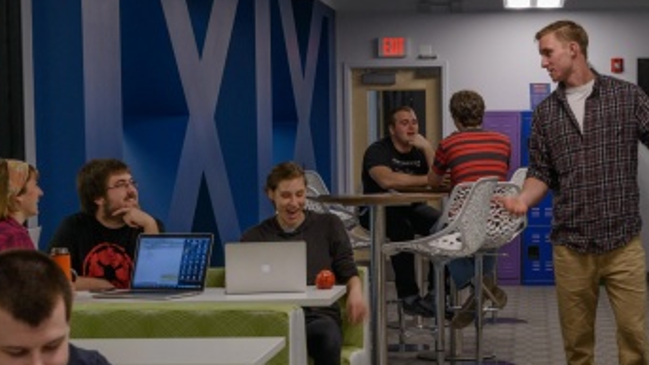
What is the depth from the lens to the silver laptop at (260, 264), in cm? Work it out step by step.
Edge pixels: (224, 270), (306, 268)
Actual size parallel to the image plane ≈ 30.9 cm
Size in pixels = √((306 − 224)² + (270 − 268)²) = 82 px
Focal length ≈ 1590 px
Depth = focal length × actual size / size in pixels = 1590 × 30.9 / 82 = 599.2 cm
